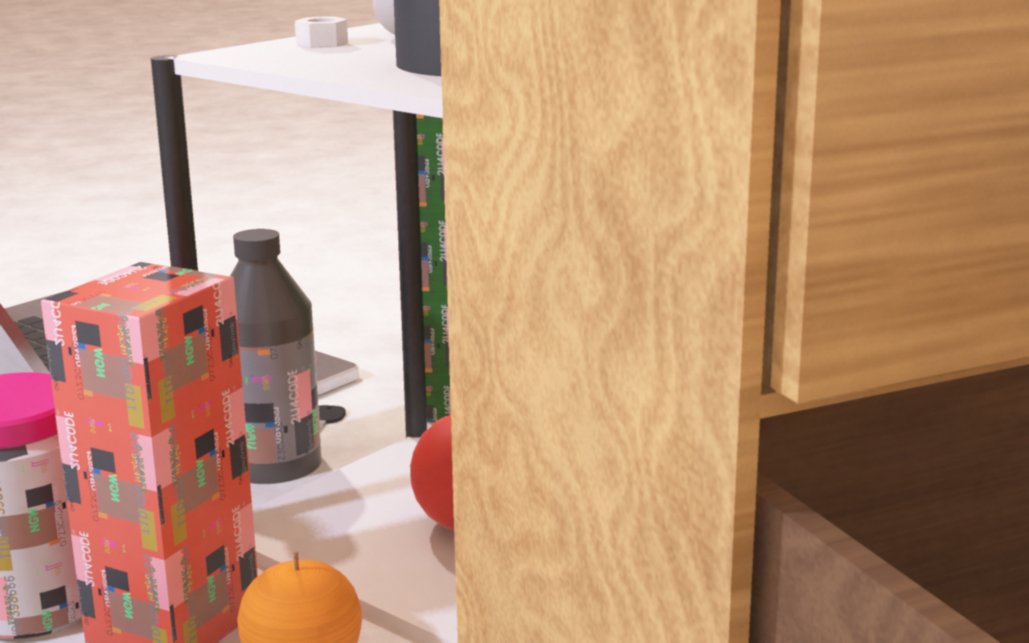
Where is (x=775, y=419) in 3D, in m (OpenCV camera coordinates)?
(0.083, 0.031, 0.457)

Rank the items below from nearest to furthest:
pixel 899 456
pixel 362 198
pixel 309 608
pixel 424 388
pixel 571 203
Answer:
1. pixel 571 203
2. pixel 899 456
3. pixel 309 608
4. pixel 424 388
5. pixel 362 198

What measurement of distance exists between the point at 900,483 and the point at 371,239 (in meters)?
1.05

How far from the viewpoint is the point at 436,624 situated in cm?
76.8

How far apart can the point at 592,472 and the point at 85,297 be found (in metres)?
0.35

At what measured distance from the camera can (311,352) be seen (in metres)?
0.95

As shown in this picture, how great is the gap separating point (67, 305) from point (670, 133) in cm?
41.0

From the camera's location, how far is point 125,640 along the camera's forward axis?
2.461 feet

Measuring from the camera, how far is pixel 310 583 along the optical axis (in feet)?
2.35

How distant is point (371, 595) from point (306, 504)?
12.4 centimetres

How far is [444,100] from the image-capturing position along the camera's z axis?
0.53 metres

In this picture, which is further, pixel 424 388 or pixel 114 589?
pixel 424 388

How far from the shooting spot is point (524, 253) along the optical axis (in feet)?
1.57

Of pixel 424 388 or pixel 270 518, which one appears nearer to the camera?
pixel 270 518

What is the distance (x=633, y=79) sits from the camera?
392 millimetres

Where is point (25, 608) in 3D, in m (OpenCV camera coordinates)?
(-0.261, 0.153, 0.763)

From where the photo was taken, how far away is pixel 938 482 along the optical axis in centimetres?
49.6
